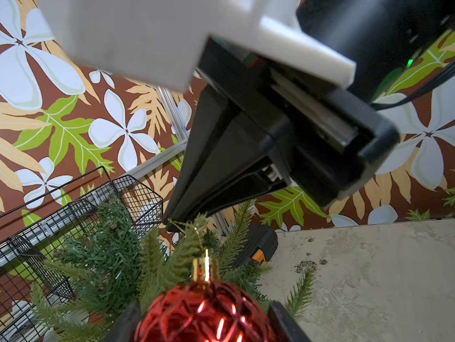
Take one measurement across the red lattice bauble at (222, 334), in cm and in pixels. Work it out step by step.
True size ≈ 4.6 cm
Endpoints: (134, 334), (274, 334)
Apparent size = 274 - 134 = 140 px
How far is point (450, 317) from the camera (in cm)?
35.4
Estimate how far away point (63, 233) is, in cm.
46.4
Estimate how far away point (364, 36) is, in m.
0.083
